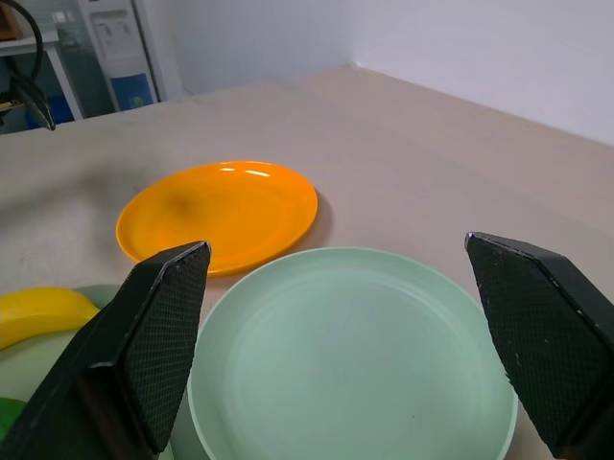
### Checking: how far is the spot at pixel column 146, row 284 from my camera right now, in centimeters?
The estimated depth of the spot at pixel column 146, row 284 from the camera is 7.0 centimeters.

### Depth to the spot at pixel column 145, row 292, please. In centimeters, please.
In camera coordinates, the spot at pixel column 145, row 292 has a depth of 6.8 centimeters.

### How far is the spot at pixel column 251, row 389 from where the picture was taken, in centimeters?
Seen from the camera, the spot at pixel column 251, row 389 lies at a depth of 23.3 centimeters.

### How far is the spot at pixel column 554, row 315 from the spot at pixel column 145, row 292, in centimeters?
The vector from the spot at pixel column 554, row 315 to the spot at pixel column 145, row 292 has a length of 7.4 centimeters.

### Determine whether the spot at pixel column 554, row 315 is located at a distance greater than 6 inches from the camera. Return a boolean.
False

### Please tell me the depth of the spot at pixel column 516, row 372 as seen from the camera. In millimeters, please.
From the lens, the spot at pixel column 516, row 372 is about 79 millimeters away.

